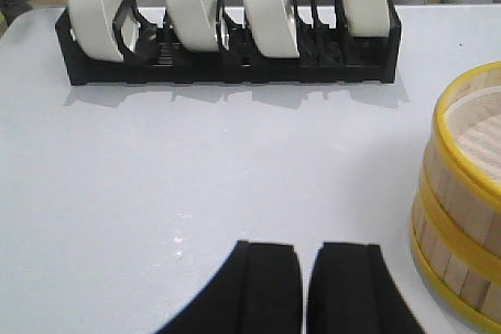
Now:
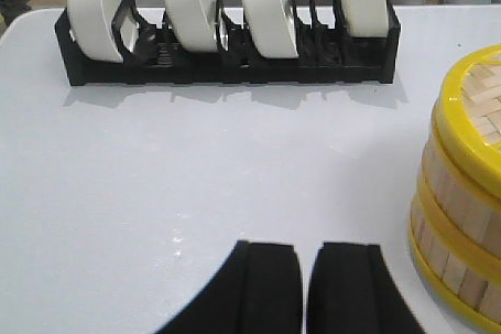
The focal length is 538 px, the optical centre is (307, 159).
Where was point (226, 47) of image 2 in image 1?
[227, 47]
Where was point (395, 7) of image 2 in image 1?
[397, 6]
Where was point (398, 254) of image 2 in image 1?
[398, 253]
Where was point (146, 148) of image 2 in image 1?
[147, 147]
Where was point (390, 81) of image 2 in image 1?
[391, 80]
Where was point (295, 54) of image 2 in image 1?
[296, 54]
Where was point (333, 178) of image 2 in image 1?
[334, 177]
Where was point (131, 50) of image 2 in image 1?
[132, 49]
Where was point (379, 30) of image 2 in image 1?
[380, 29]
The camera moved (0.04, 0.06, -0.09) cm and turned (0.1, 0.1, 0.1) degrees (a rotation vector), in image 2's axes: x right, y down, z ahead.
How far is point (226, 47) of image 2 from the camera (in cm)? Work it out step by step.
Same point in image 1: (227, 47)
Lens distortion: small
Without the rotation = (227, 47) rotated by (-0.1, -0.1, -0.1) degrees = (226, 48)
Shift in y = 48 - 47 = 1 px, too small to triangulate
Depth ~ 68.1 cm
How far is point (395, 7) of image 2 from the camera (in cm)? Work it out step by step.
Same point in image 1: (397, 6)
Lens distortion: small
Without the rotation = (397, 6) rotated by (-0.1, -0.1, -0.1) degrees = (396, 7)
Shift in x = 396 - 395 = 1 px, too small to triangulate
Depth ~ 86.9 cm
